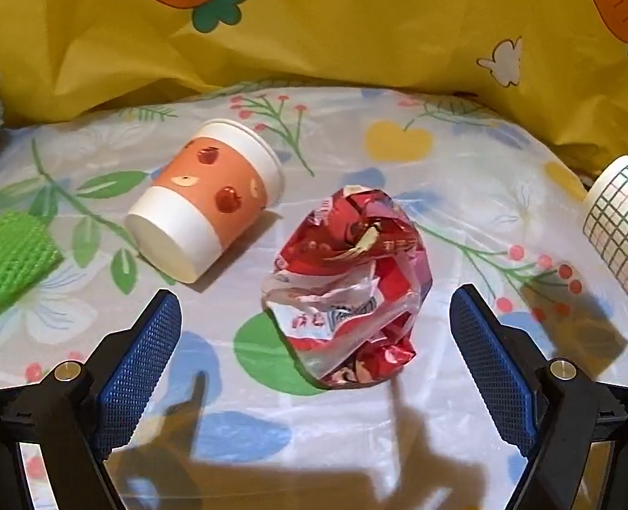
Quick sanity check: the spot at x=425, y=326 more than 47 cm out from the camera? Answer yes or no.

No.

Next, the distance between the spot at x=494, y=493 and the spot at x=428, y=158. (Unit: centimeters) Tell me briefly.

Close to 26.2 cm.

The spot at x=428, y=158 — depth, in centimeters? Tell me briefly.

Roughly 31.2 cm from the viewpoint.

Out of the spot at x=350, y=407 and the spot at x=583, y=303, which is closer in? Tell me briefly.

I'd say the spot at x=350, y=407.

Looking at this photo, what's the depth of the spot at x=119, y=29, in centimeters? Tell me briefly.

Roughly 28.7 cm from the viewpoint.

Could you estimate how far the spot at x=494, y=493 is from the camera, in centimeters? Tell me briefly.

14.0 cm from the camera.

In this photo, does the spot at x=580, y=286 lie less than 48 cm from the point the shot was taken from? Answer yes or no.

Yes.

